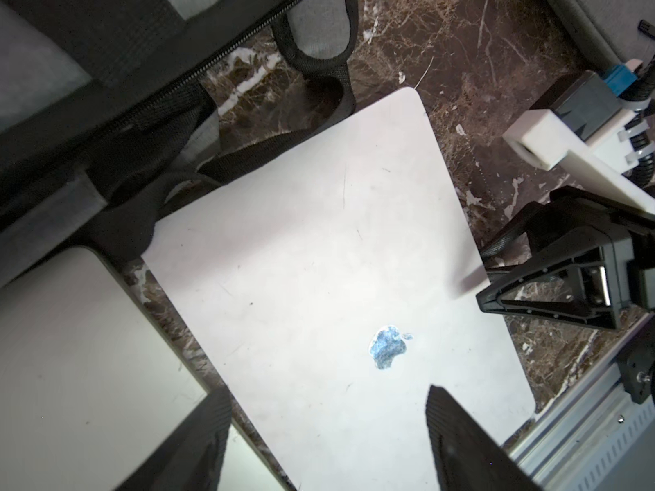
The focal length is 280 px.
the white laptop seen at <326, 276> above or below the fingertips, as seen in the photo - Above
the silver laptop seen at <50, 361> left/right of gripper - Left
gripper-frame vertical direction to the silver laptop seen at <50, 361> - Down
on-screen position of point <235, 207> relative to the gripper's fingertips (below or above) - Above
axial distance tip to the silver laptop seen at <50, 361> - 1.5 in
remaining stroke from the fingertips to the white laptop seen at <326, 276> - 3.8 in
